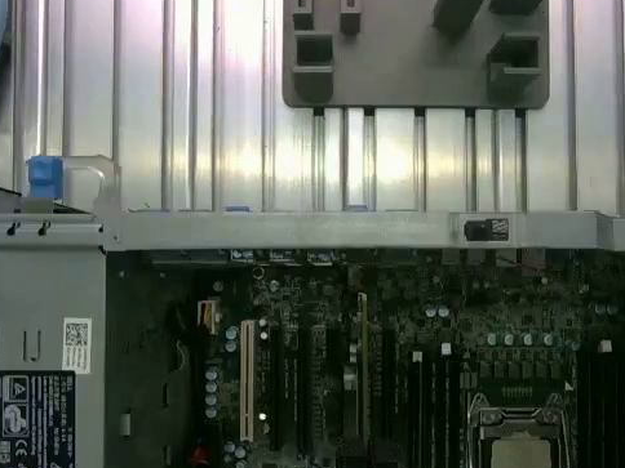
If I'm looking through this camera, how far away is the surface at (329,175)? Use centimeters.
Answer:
40.4
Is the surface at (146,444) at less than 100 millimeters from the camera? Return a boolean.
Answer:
False
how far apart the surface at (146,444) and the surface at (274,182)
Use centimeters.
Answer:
21.0
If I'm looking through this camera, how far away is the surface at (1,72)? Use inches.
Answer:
16.5
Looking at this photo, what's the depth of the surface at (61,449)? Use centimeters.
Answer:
23.0
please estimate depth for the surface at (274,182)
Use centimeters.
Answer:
40.5
